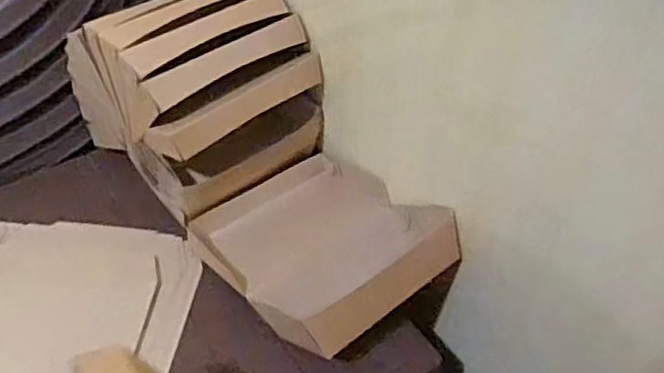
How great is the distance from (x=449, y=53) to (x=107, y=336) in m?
0.393

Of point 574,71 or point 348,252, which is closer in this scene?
point 574,71

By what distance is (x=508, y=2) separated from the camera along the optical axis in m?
0.443

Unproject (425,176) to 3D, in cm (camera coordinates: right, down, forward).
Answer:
(8.9, -1.0, 62.3)

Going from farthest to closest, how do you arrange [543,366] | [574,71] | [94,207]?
[94,207] > [543,366] > [574,71]

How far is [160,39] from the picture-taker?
2.034 ft

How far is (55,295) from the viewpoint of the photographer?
25.21 inches

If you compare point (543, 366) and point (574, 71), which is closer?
point (574, 71)

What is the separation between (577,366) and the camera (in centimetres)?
56.1

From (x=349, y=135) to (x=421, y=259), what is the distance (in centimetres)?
18.5

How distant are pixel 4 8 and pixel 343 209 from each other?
0.406 meters

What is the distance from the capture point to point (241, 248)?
0.743 meters

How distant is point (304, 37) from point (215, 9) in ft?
0.303

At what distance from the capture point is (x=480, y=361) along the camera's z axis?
2.240 feet

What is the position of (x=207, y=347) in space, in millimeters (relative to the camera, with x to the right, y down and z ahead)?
(-114, 147, 615)

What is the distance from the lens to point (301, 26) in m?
0.684

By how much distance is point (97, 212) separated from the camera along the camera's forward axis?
0.813m

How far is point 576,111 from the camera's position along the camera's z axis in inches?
17.11

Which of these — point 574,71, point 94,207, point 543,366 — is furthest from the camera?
point 94,207

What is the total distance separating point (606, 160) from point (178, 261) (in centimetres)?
42.9

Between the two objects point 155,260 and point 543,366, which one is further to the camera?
point 155,260

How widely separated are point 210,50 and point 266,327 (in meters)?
0.265

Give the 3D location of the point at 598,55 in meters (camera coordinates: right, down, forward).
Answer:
(0.162, -0.079, 0.393)
